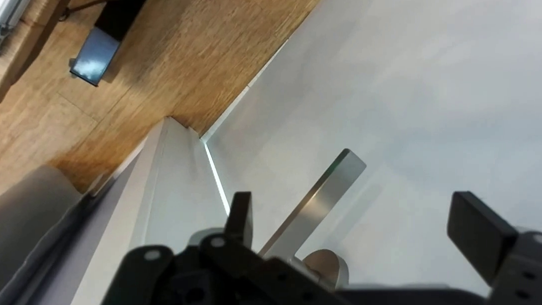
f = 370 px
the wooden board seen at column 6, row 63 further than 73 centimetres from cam nope
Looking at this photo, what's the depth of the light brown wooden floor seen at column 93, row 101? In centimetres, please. The camera is 116.6 centimetres from the light brown wooden floor seen at column 93, row 101.
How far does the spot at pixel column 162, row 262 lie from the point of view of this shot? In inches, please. 4.1 inches.
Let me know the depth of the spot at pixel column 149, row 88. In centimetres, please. About 119.2 centimetres.
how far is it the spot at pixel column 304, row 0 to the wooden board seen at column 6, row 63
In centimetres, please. 99.6 centimetres or so.
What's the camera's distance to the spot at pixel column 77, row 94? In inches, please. It's about 45.3 inches away.
